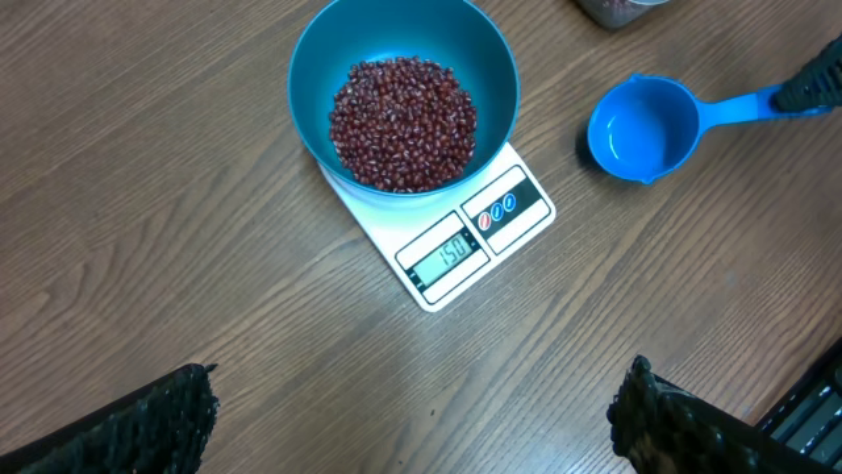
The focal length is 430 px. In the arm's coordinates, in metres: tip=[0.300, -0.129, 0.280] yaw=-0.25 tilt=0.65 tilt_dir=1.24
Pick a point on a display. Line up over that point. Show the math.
Display: pixel (451, 252)
Where the gripper would land: (399, 337)
Error right in the image ≈ 0.043 m
Error up in the image ≈ 0.074 m
Image right, in the arm's axes = (cos(yaw), sin(yaw)) = (cos(-0.25), sin(-0.25)) = (0.969, -0.247)
Image up, in the arm's axes = (-sin(yaw), cos(yaw)) = (0.247, 0.969)
Move = error right × image right + error up × image up = 0.043 × (0.969, -0.247) + 0.074 × (0.247, 0.969) = (0.060, 0.061) m
Target = tip + move = (0.300, -0.129) + (0.060, 0.061) = (0.360, -0.068) m
Length of the move = √(0.060² + 0.061²) = 0.086 m
Already lined up (within 0.02 m)? 0.086 ≥ 0.02, so no
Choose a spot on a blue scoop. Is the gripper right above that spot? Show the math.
Blue scoop: pixel (650, 119)
Where the gripper would land: (399, 337)
Error right in the image ≈ 0.226 m
Error up in the image ≈ 0.200 m
Image right, in the arm's axes = (cos(yaw), sin(yaw)) = (cos(-0.25), sin(-0.25)) = (0.969, -0.247)
Image up, in the arm's axes = (-sin(yaw), cos(yaw)) = (0.247, 0.969)
Move = error right × image right + error up × image up = 0.226 × (0.969, -0.247) + 0.200 × (0.247, 0.969) = (0.268, 0.138) m
Target = tip + move = (0.300, -0.129) + (0.268, 0.138) = (0.568, 0.009) m
Length of the move = √(0.268² + 0.138²) = 0.301 m
Lined up (within 0.02 m)? 0.301 ≥ 0.02, so no
